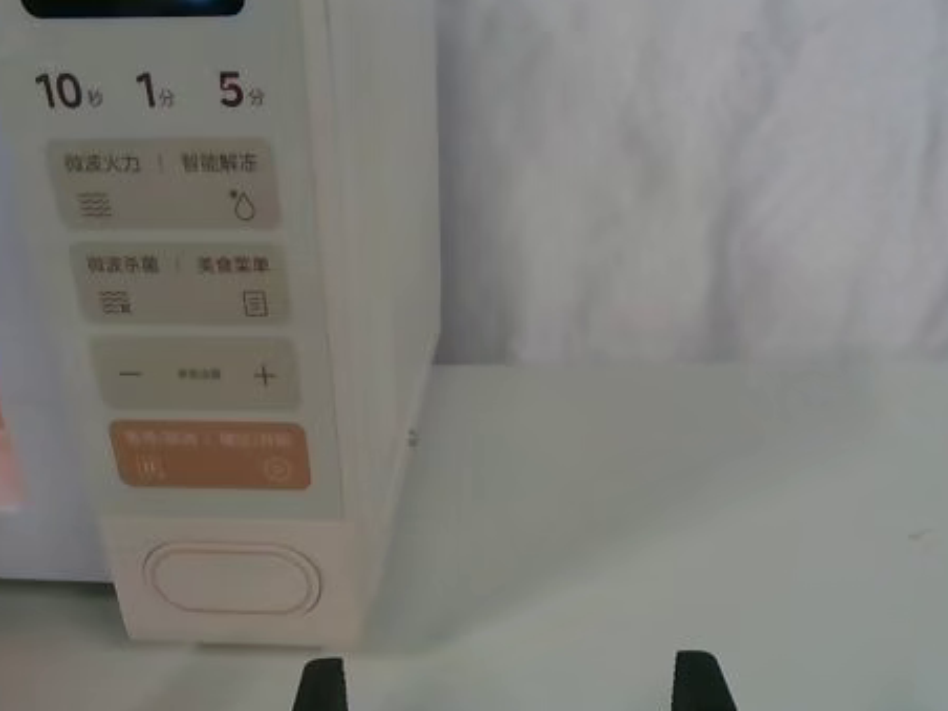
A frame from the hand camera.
Question: Quick question, how long is the button?
Answer: About 5.7 cm

Question: Estimate the distance between the camera and the cream control panel.
Answer: About 22.1 cm

Question: distance from the button @ (235, 584) to the cream control panel @ (179, 294)?
Answer: About 9.8 cm

Question: Need depth of the button from the camera.
Answer: About 26.6 cm

